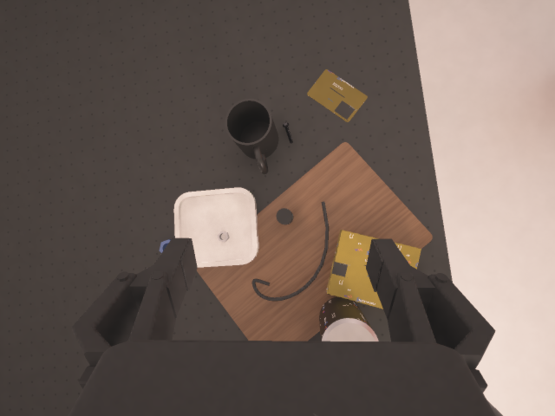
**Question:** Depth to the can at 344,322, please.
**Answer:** ~33.2 cm

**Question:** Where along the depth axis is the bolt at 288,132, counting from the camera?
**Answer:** ~48.0 cm

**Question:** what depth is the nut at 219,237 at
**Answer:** ~47.3 cm

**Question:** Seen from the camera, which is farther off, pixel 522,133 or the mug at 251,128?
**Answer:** pixel 522,133

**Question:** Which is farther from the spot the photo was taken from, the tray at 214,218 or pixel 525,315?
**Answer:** pixel 525,315

